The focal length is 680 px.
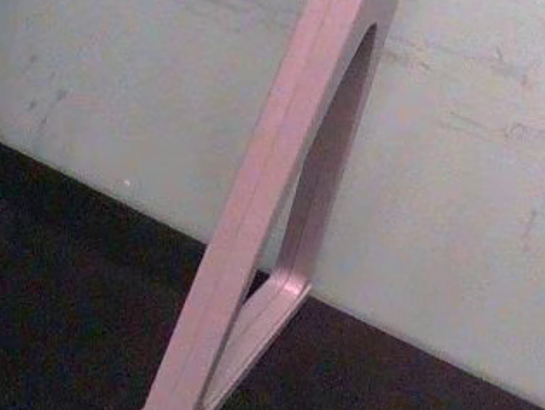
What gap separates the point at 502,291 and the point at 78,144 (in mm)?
305

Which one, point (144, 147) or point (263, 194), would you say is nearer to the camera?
point (263, 194)

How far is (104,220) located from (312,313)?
0.15 m

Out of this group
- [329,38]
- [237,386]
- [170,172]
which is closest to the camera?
[329,38]

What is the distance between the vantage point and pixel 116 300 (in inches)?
15.36

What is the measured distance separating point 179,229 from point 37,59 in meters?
0.15

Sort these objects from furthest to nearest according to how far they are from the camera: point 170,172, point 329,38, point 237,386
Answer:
1. point 170,172
2. point 237,386
3. point 329,38

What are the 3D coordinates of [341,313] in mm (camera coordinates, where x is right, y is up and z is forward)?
(45, -70, 433)

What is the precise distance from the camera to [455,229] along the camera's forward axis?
402 mm

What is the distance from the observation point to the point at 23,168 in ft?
1.60

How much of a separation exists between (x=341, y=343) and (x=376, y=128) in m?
0.13

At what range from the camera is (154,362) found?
1.164ft

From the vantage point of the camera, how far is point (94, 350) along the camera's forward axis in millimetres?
351

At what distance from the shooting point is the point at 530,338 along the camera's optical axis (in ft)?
1.32

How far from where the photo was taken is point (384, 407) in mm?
368

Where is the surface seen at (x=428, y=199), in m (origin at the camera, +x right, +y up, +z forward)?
(0.094, 0.003, 0.403)

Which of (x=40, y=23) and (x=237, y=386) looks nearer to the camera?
(x=237, y=386)

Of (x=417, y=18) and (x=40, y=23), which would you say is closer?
(x=417, y=18)

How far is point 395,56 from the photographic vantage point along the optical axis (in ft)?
1.27

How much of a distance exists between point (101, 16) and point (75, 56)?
3.5 cm

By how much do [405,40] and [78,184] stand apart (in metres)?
0.25

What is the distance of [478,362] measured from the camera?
0.42 m

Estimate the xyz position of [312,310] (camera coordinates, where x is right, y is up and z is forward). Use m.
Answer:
(0.026, -0.067, 0.428)
